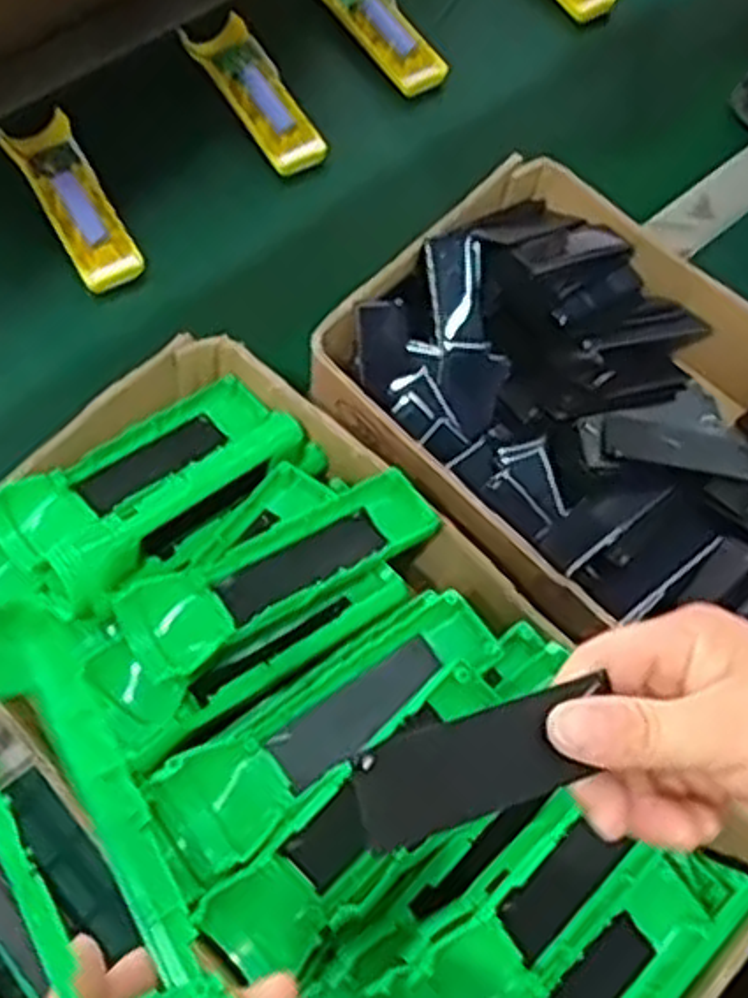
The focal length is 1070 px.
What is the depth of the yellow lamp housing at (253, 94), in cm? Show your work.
Edge pixels: (181, 28), (287, 178)
Physical span ≈ 14.5 cm
Apparent span = √((287 - 181)² + (178 - 28)²) = 184 px
Distance from the camera = focal length · physical span / apparent span = 1070 · 14.5 / 184 = 84.3 cm
